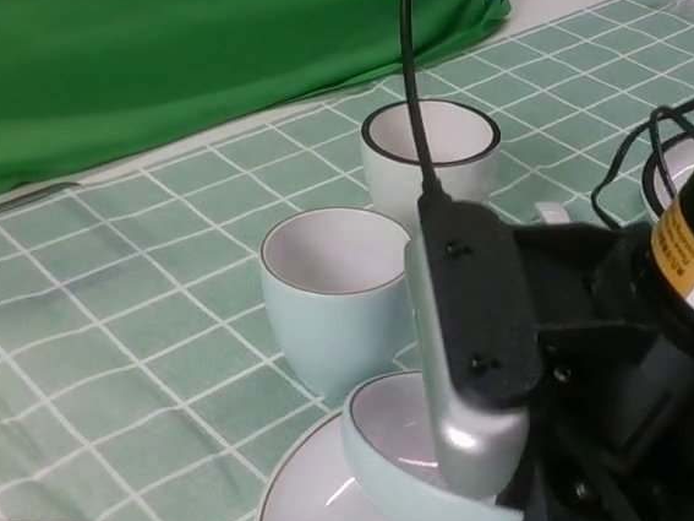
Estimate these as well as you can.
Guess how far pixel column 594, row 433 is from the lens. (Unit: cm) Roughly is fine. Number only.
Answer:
33
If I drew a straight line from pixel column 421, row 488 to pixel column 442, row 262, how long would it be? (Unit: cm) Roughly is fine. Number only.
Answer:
12
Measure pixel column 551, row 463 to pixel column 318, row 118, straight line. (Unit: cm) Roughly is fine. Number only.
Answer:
47
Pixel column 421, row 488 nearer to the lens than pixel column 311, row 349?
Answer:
Yes
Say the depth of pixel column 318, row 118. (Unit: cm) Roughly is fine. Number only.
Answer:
78
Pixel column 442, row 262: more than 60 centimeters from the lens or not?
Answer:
No
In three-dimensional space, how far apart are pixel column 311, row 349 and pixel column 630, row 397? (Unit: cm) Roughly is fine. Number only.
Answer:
23
